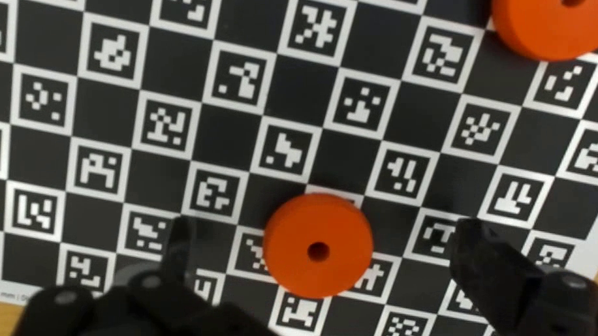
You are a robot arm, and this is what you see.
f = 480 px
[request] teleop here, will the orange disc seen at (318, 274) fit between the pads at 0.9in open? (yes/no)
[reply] No.
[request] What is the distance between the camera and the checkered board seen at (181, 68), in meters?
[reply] 0.150m.
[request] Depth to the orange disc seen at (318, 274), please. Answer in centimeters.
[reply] 16.0cm.
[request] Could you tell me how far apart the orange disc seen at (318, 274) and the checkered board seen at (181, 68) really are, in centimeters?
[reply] 8.1cm.
